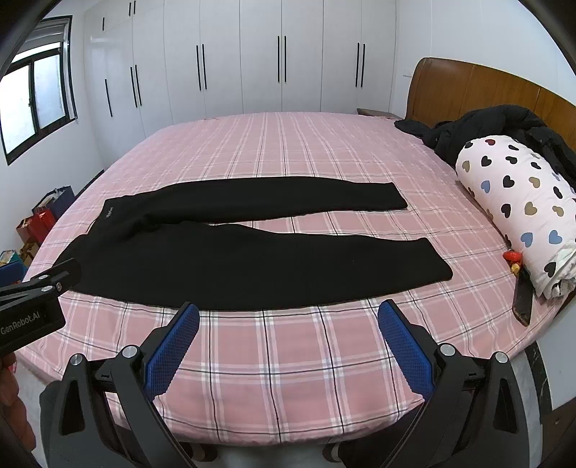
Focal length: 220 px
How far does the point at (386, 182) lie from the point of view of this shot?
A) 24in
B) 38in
A
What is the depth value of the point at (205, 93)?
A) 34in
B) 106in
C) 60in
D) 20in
C
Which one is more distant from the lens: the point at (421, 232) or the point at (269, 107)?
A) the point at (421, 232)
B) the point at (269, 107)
B
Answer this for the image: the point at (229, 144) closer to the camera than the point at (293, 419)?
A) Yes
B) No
B
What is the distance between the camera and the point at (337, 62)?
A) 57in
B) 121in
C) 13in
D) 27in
A
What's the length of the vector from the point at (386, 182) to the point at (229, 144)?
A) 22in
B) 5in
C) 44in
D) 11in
A
